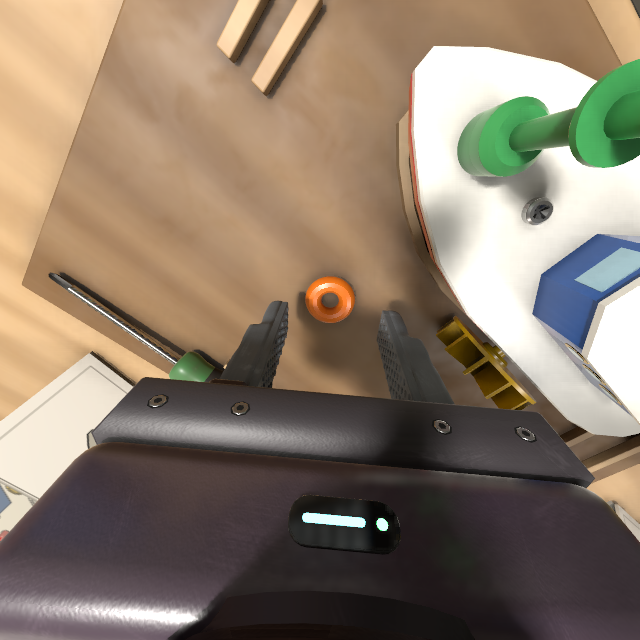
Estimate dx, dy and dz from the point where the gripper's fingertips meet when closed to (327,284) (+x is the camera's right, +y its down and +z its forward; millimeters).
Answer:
(-3, -23, 17)

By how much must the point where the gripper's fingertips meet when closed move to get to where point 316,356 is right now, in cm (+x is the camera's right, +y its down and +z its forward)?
(-1.1, 2.8, 5.6)

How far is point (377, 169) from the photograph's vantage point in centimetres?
15.8

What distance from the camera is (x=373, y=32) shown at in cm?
13.2

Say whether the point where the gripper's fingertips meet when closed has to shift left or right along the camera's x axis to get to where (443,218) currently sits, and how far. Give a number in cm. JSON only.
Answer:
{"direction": "right", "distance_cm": 4.6}

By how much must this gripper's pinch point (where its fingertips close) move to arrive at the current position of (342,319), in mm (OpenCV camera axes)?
(8, -1, 30)

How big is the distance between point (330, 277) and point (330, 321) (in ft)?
0.101

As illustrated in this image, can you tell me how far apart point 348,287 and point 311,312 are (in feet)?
0.100

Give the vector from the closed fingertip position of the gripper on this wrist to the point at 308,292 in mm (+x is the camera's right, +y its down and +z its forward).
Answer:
(-16, -19, 22)

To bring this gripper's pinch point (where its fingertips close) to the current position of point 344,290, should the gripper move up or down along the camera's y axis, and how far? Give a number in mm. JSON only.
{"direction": "up", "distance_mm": 20}

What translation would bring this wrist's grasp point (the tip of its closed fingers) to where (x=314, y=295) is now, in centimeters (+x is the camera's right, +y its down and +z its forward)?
(-1.2, -1.7, 2.0)

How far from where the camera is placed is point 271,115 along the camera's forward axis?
149 millimetres

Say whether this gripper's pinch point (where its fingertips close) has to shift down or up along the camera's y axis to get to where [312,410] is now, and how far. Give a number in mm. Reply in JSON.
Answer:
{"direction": "down", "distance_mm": 23}

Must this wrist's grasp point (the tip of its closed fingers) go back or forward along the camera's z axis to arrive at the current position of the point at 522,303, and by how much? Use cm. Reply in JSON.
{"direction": "back", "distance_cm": 2.6}

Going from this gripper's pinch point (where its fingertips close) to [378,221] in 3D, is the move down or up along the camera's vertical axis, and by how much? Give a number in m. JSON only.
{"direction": "up", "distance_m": 0.061}

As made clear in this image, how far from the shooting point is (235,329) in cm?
21.2

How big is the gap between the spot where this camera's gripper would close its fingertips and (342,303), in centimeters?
2.7

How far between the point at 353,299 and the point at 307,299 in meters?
0.031

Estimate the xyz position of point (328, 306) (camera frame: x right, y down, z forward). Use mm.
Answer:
(6, -10, 199)

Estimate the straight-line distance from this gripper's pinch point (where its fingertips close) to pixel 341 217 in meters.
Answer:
0.064
